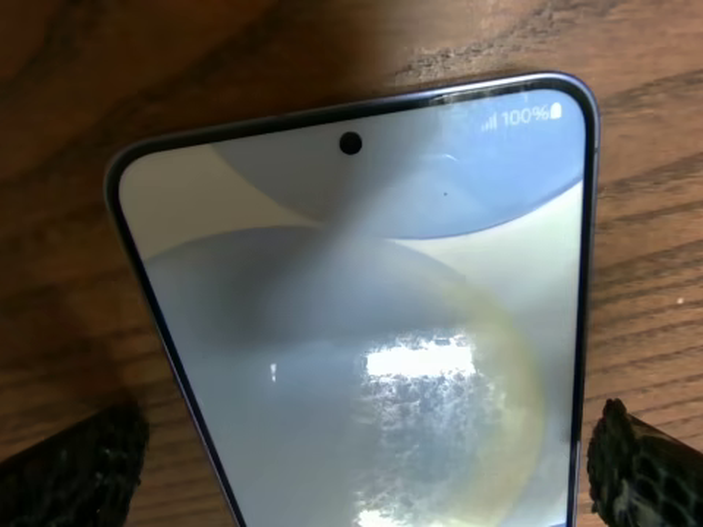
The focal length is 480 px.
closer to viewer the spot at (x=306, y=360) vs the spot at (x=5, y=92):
The spot at (x=5, y=92).
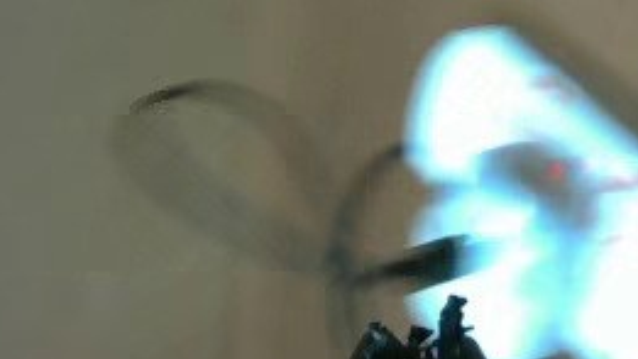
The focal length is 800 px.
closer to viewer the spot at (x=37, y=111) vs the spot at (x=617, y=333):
The spot at (x=617, y=333).
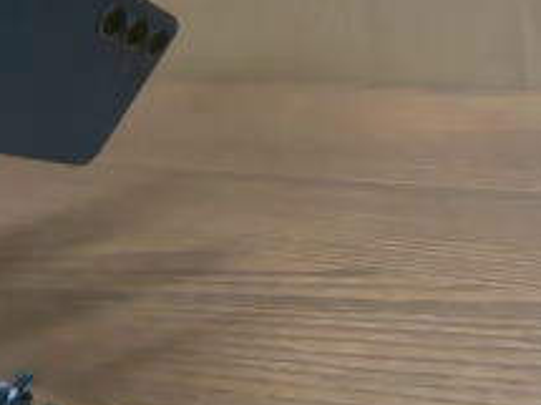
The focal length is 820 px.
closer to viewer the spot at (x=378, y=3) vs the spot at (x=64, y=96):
The spot at (x=64, y=96).
